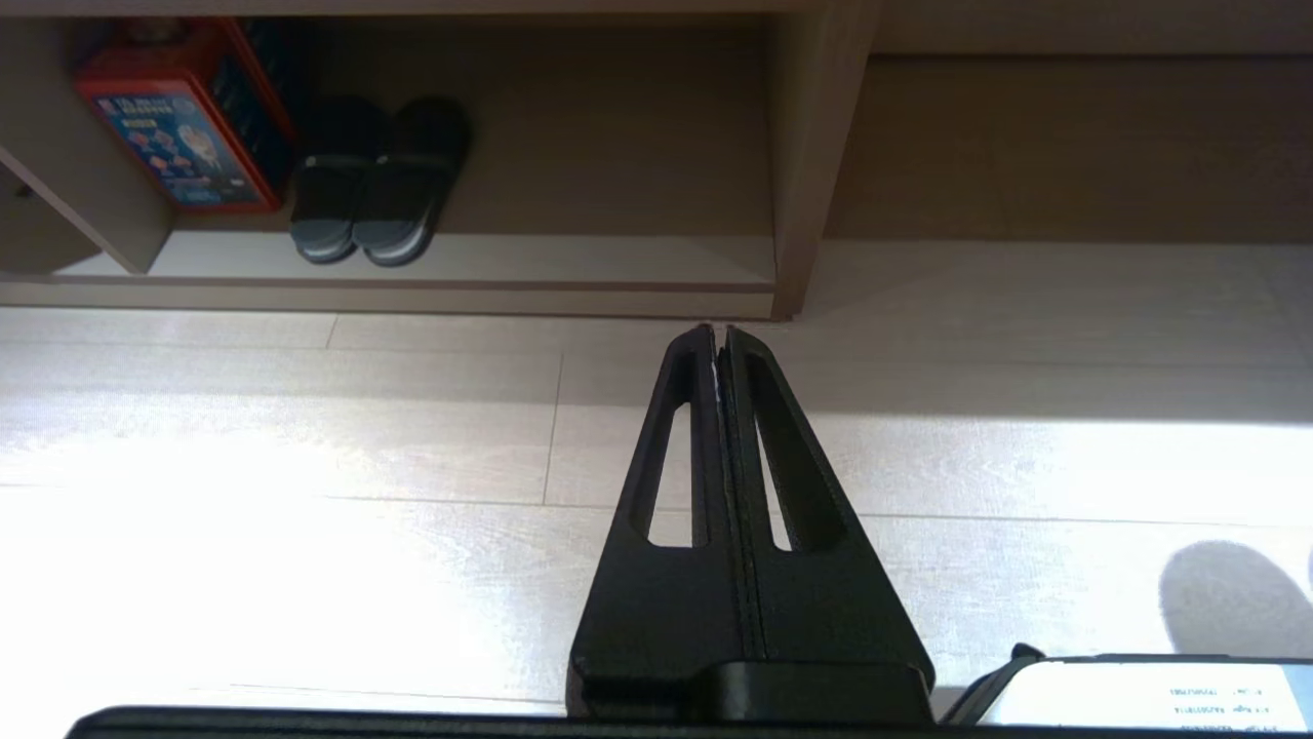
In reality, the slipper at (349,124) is 8.6 cm wide.
